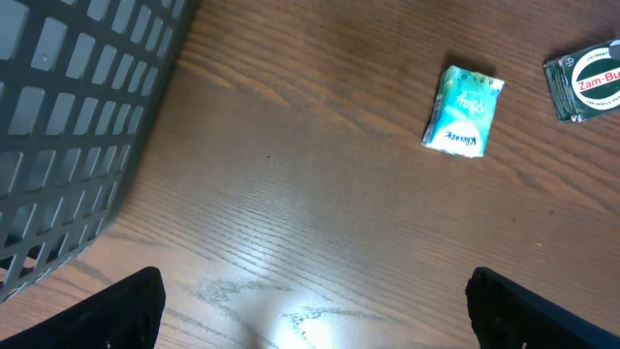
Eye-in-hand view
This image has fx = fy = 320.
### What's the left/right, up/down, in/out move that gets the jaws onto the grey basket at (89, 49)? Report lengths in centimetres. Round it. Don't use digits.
Thirteen centimetres to the left, six centimetres up and twelve centimetres forward

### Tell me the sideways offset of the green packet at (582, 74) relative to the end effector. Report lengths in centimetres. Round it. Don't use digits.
Twenty-five centimetres to the right

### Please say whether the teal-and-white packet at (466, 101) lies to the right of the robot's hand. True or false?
True

